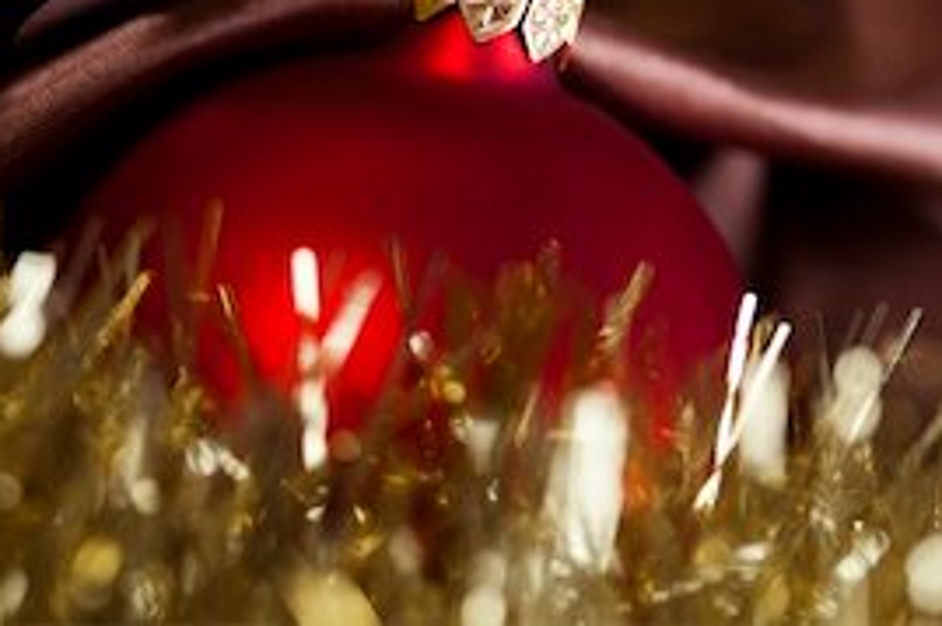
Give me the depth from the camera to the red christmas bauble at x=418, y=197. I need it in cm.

Around 31.9 centimetres

